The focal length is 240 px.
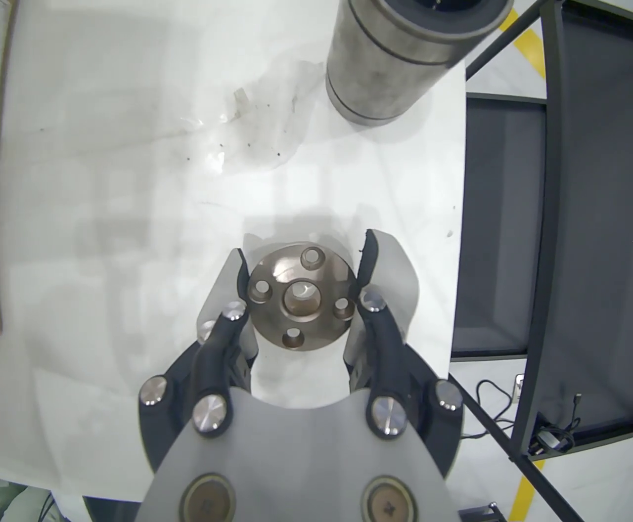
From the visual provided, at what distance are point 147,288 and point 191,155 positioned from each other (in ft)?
0.274

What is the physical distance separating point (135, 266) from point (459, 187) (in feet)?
0.649

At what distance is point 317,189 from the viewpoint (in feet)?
0.438

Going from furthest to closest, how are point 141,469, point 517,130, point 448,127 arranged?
1. point 517,130
2. point 141,469
3. point 448,127

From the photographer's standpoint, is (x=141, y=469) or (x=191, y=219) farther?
(x=141, y=469)

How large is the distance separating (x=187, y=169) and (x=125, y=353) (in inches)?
4.90

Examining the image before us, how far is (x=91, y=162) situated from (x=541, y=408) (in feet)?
2.219

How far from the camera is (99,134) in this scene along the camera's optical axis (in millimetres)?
128

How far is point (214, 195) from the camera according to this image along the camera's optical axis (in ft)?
0.440

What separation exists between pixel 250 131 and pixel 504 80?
37.35 inches

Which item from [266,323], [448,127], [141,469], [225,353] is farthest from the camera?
[141,469]

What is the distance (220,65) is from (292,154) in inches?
2.38

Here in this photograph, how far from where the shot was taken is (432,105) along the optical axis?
0.411ft

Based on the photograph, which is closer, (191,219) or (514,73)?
(191,219)

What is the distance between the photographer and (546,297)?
350 millimetres

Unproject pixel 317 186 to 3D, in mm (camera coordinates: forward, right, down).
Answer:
(133, 6, -38)

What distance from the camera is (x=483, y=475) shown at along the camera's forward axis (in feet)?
2.729

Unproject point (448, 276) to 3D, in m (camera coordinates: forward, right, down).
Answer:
(0.143, 0.088, 0.014)

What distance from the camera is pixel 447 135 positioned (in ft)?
0.420

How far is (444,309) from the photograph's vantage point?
146mm

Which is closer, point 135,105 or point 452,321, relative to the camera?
point 135,105

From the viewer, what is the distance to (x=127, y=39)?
0.390ft

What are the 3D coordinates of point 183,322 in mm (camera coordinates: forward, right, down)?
(147, -77, 43)
